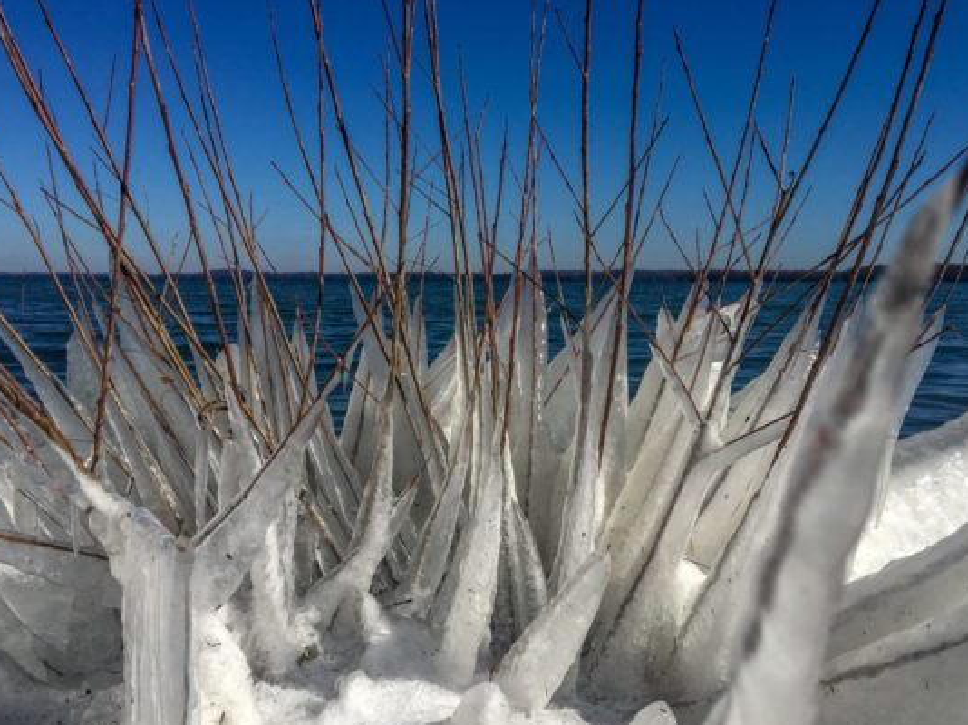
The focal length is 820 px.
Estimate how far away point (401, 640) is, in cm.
102.2
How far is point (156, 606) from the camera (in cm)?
74.1
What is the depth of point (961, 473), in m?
1.344
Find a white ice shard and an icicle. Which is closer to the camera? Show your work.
White ice shard: at (956, 473), depth ≈ 134.6 cm
Icicle: at (472, 582), depth ≈ 97.1 cm
Comparison: 97.1 < 134.6
Closer: icicle
